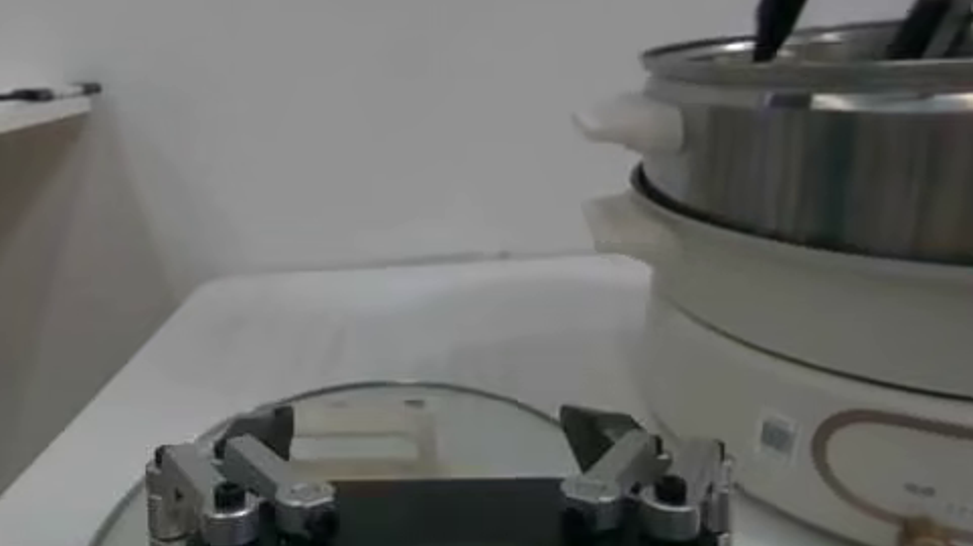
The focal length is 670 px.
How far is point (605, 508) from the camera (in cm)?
15.4
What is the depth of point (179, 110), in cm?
69.2
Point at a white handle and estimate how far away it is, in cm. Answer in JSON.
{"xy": [628, 122], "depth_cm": 33.2}
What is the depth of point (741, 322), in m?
0.313
